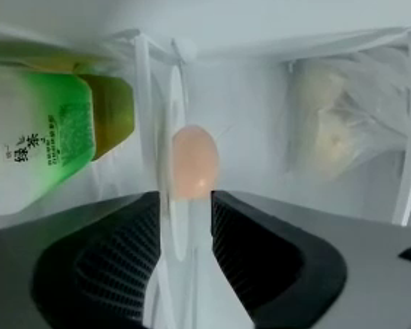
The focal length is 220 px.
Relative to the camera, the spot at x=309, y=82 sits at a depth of 32.6 cm.
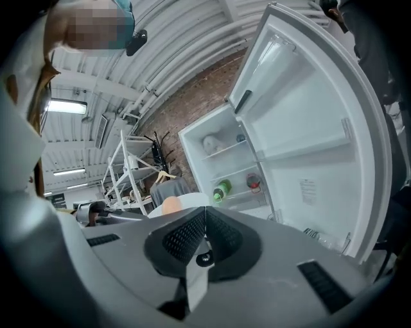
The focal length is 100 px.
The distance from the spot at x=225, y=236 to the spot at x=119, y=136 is 266.6 cm.
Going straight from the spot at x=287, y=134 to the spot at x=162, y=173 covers 102.7 cm.
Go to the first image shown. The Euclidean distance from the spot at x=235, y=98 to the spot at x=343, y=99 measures 18.6 cm.
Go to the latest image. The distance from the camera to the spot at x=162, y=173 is 95.6 cm.
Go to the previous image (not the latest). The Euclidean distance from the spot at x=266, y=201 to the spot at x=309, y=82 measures 26.0 cm.
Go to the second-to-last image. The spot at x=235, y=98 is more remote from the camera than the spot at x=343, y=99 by 10.7 cm.
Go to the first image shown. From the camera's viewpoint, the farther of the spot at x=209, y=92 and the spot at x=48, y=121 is the spot at x=209, y=92.
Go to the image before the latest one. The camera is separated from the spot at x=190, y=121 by 41.3 cm.
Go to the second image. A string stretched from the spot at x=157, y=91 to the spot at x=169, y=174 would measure 128.4 cm.
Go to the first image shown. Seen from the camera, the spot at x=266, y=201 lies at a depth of 48.0 cm.
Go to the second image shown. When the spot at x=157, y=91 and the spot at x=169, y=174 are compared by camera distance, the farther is the spot at x=157, y=91.
